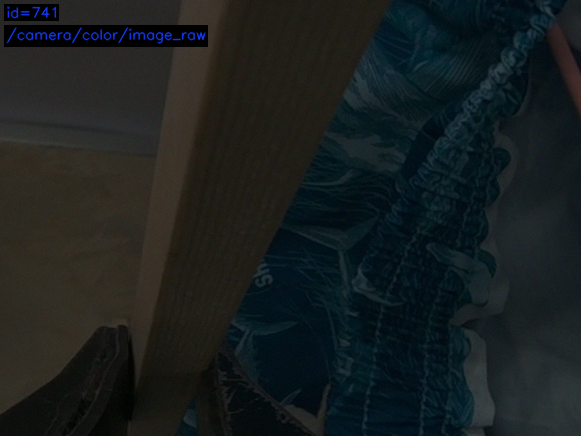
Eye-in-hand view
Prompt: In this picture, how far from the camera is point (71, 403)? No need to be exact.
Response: Roughly 9 cm.

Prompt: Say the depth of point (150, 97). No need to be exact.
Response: Roughly 52 cm.

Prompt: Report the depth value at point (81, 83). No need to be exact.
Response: Roughly 51 cm.

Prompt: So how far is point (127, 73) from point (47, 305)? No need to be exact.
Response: Roughly 20 cm.

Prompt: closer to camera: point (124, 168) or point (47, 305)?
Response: Point (47, 305).

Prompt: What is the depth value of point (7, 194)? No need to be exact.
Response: Roughly 48 cm.

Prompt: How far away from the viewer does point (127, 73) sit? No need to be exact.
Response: Roughly 50 cm.

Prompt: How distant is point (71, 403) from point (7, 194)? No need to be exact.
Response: Roughly 45 cm.

